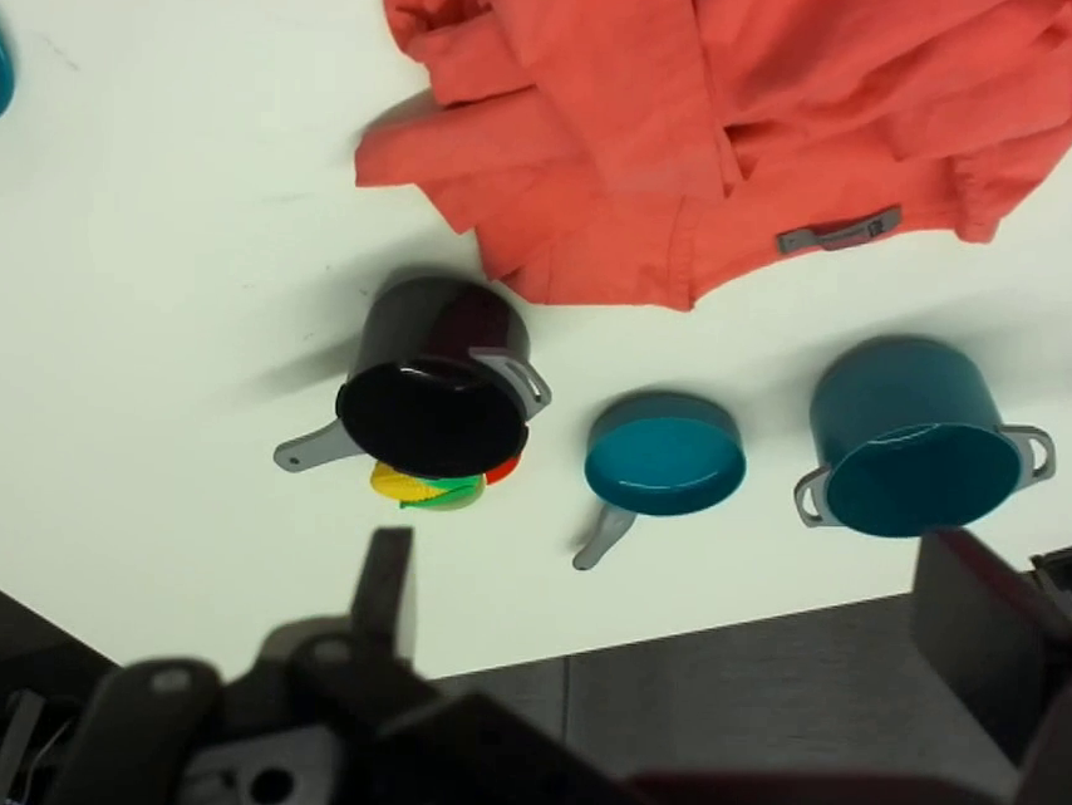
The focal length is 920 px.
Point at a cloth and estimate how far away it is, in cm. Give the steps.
Location: (600, 129)
Edge pixels: (357, 151), (1067, 151)
Size in the image = 1067 - 357 = 710 px
Physical size ≈ 37.9 cm
Distance = focal length × physical size / size in the image = 920 × 37.9 / 710 = 49.1 cm
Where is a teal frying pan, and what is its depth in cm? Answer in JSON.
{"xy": [664, 464], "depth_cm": 71.4}
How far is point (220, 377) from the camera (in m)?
0.680
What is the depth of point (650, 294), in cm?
58.2
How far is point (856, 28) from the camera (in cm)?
45.3
